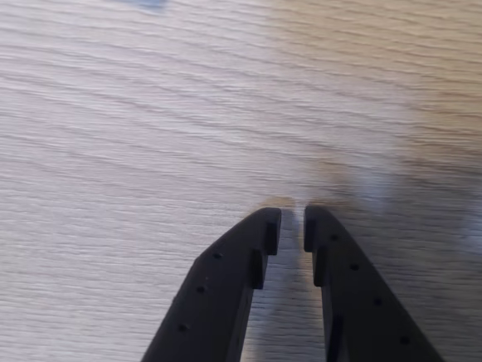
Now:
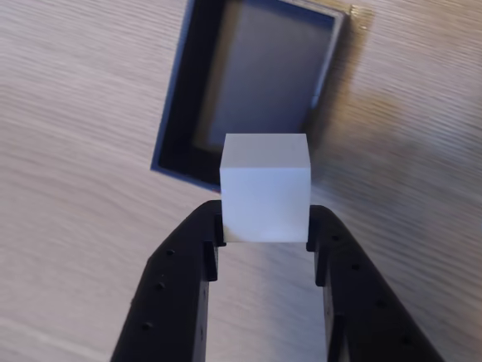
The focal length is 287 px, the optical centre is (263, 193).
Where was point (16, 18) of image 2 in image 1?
out of view
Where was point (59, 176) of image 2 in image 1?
out of view
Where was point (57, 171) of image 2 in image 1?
out of view
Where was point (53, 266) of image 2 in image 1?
out of view
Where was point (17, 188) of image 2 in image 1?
out of view
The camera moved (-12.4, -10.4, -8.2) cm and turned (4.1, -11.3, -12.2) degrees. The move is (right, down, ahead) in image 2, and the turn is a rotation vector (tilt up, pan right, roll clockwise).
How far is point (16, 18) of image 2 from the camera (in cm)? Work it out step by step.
In image 1: out of view, so can't triangulate
Depth ~ 16.1 cm
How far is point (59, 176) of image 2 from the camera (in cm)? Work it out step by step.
In image 1: out of view, so can't triangulate
Depth ~ 17.8 cm
